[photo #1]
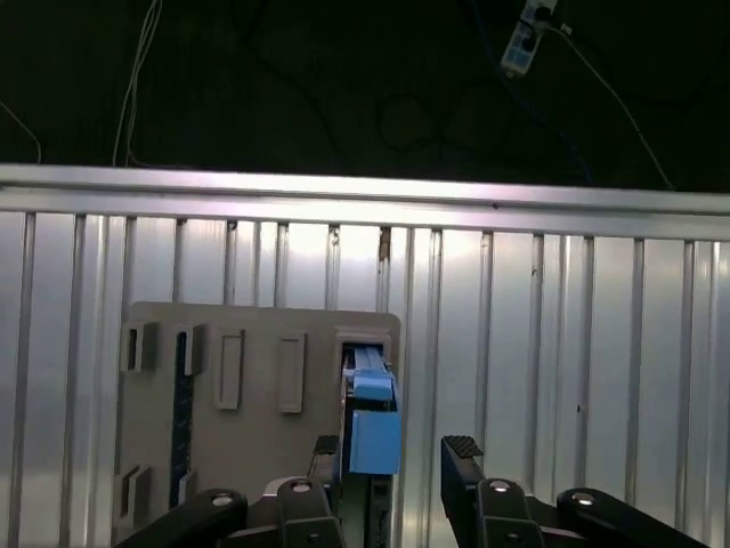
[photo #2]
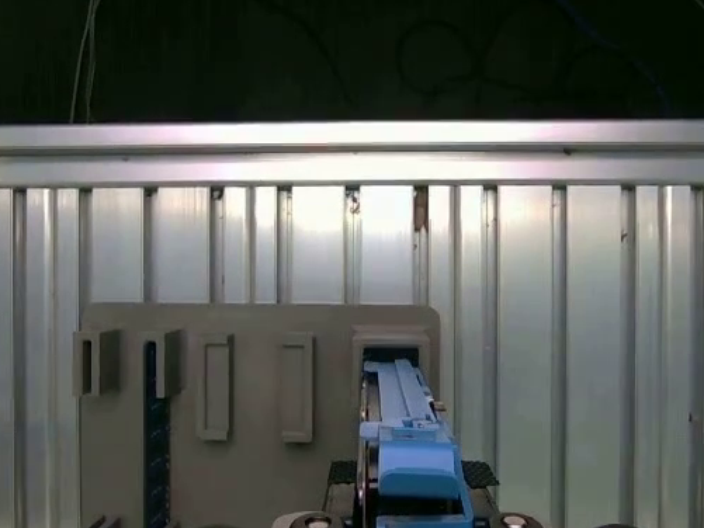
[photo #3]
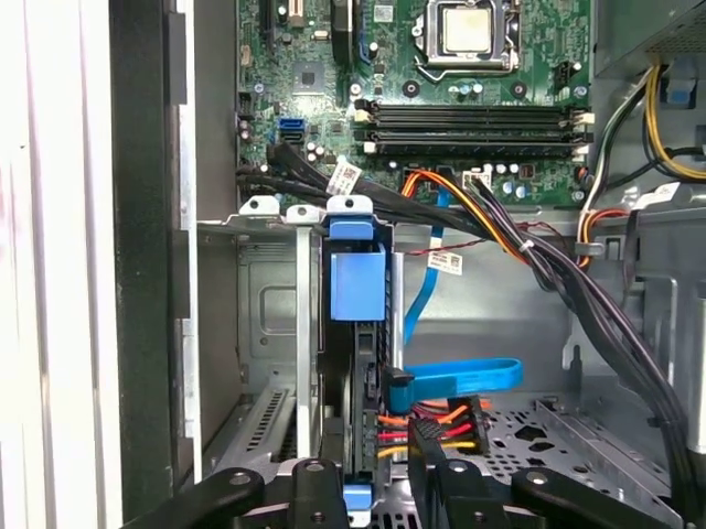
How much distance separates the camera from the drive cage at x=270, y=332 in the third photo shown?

The drive cage at x=270, y=332 in the third photo shown sits about 32.4 centimetres away.

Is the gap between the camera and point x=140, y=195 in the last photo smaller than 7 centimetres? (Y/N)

N.

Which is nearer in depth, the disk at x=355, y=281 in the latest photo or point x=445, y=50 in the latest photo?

The disk at x=355, y=281 in the latest photo sits closer.

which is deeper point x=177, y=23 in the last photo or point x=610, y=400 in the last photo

Point x=610, y=400 in the last photo lies farther out.

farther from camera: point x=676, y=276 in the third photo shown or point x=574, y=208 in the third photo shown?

Point x=574, y=208 in the third photo shown, by depth.

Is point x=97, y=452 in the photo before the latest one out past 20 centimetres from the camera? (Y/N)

Y.

